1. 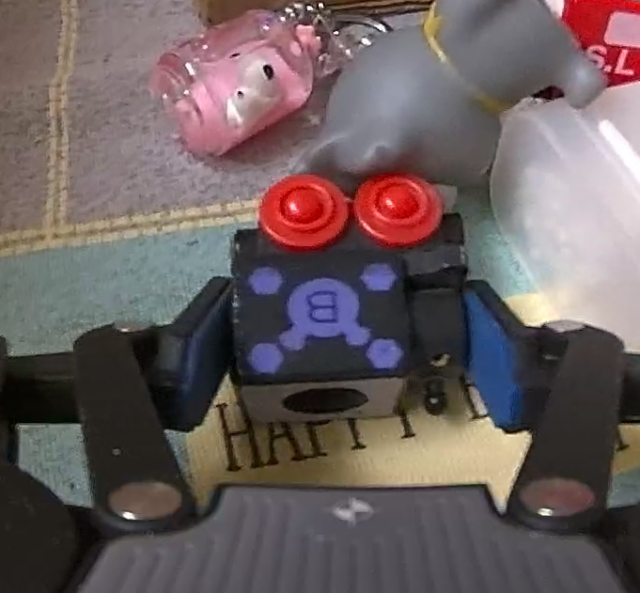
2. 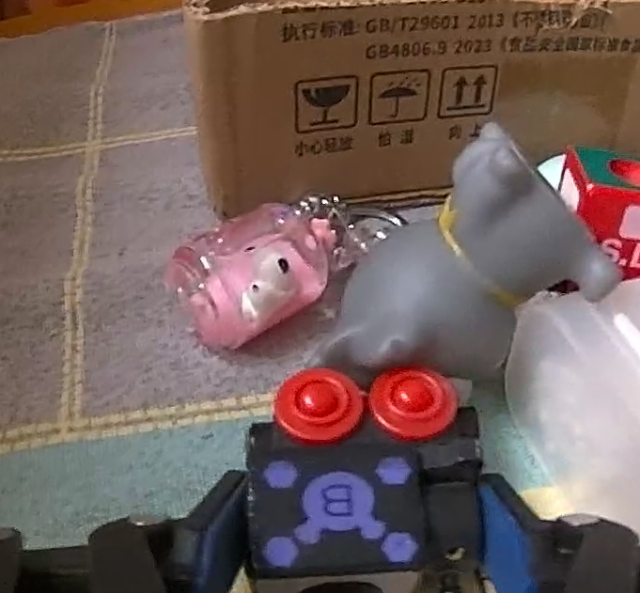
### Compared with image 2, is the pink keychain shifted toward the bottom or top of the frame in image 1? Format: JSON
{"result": "top"}

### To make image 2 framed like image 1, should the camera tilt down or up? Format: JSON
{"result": "down"}

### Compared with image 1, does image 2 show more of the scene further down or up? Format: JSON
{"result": "up"}

